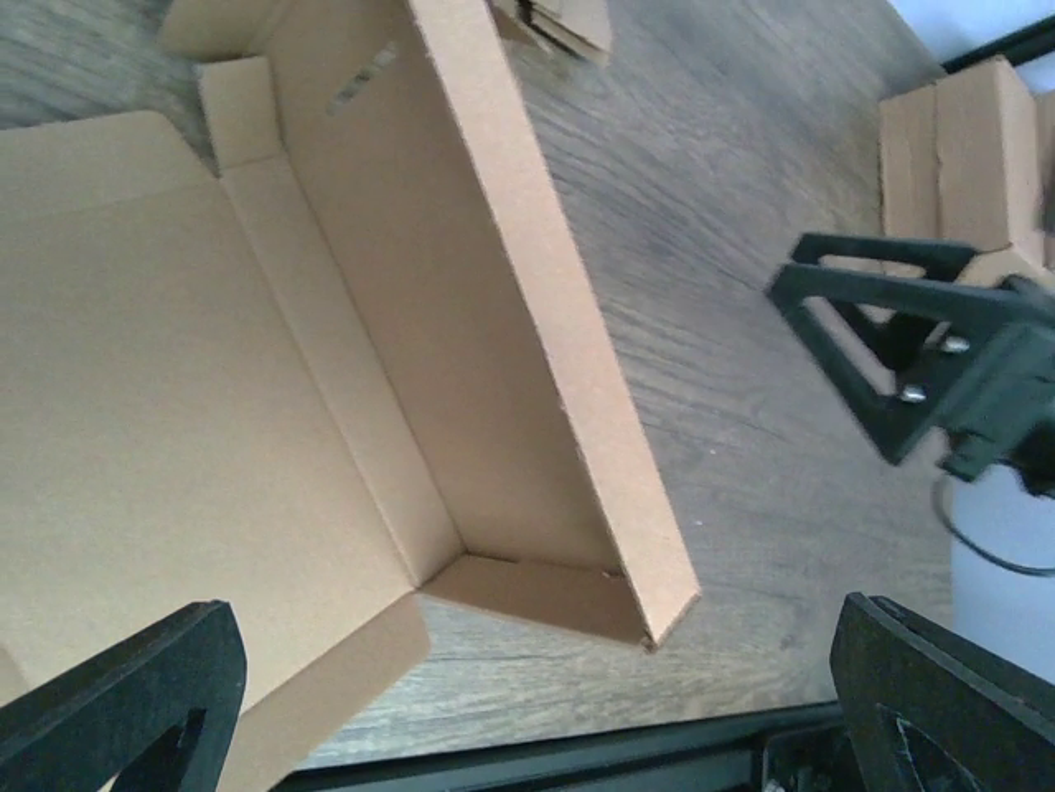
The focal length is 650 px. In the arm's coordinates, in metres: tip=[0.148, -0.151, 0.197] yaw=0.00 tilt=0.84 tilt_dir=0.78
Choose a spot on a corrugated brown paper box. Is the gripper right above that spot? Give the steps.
Corrugated brown paper box: at (317, 386)
Spot straight below the gripper: (228, 541)
Error right in the picture ~ 0.032 m
Error up in the picture ~ 0.062 m
Picture right, in the arm's axes = (cos(yaw), sin(yaw)) = (cos(0.00), sin(0.00)) = (1.000, 0.000)
Picture up, in the arm's axes = (-sin(yaw), cos(yaw)) = (0.000, 1.000)
Move = error right * picture right + error up * picture up = 0.032 * (1.000, 0.000) + 0.062 * (0.000, 1.000) = (0.032, 0.062) m
Goal = tip + move = (0.148, -0.151) + (0.032, 0.062) = (0.180, -0.089) m
Distance to move = sqrt(0.032**2 + 0.062**2) = 0.070 m
Lined up (within 0.02 m)? 0.070 >= 0.02, so no
